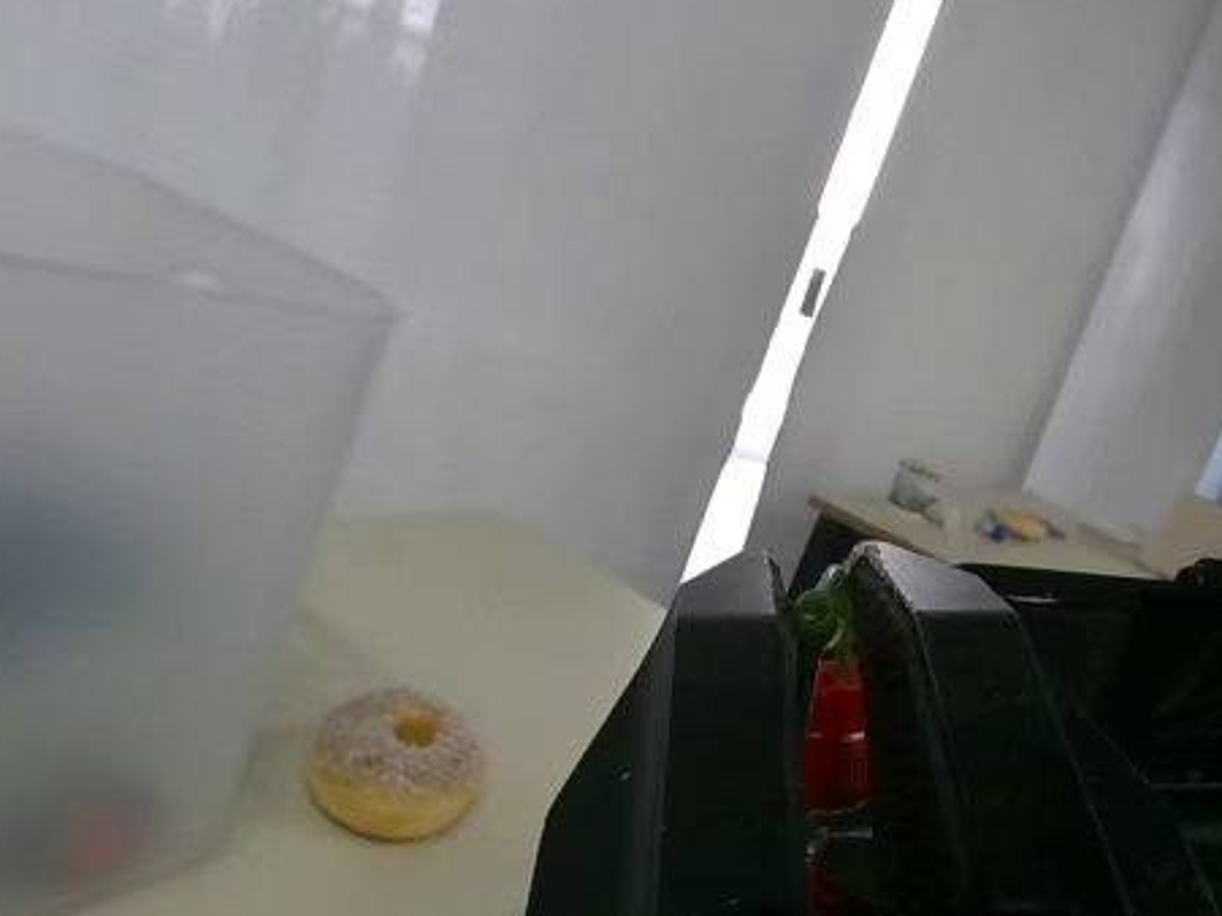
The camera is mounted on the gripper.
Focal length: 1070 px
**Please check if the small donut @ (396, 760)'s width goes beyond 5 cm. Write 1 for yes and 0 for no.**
1

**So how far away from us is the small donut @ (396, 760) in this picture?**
Close to 45.6 cm.

